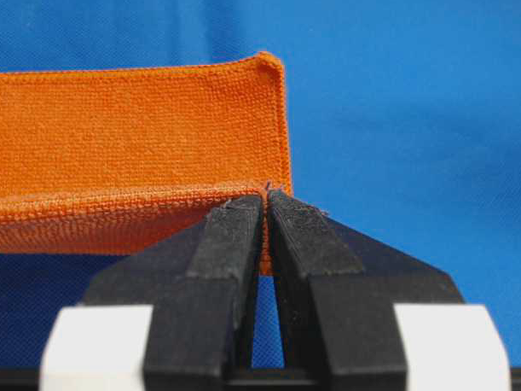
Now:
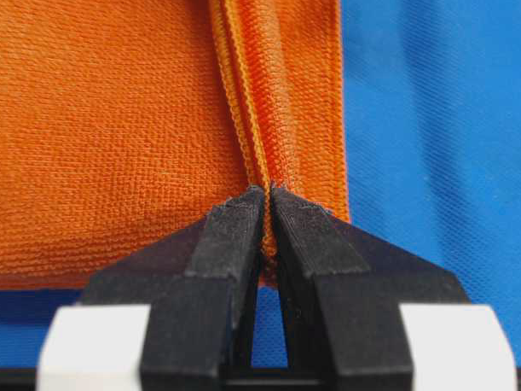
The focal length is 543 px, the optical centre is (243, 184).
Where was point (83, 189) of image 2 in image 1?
out of view
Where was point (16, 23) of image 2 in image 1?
out of view
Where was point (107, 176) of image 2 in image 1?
out of view
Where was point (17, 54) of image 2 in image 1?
out of view
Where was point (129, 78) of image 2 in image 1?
out of view
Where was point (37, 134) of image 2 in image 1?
out of view
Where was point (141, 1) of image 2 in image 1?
out of view
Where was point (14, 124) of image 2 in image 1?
out of view
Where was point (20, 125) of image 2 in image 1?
out of view
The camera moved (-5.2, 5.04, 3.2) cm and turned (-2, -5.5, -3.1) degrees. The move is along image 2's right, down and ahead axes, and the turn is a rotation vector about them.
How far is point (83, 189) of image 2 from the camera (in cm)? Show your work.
In image 1: out of view, so can't triangulate
Estimated depth: about 17.9 cm
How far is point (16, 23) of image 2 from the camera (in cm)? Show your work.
In image 1: out of view, so can't triangulate
Estimated depth: about 19.2 cm
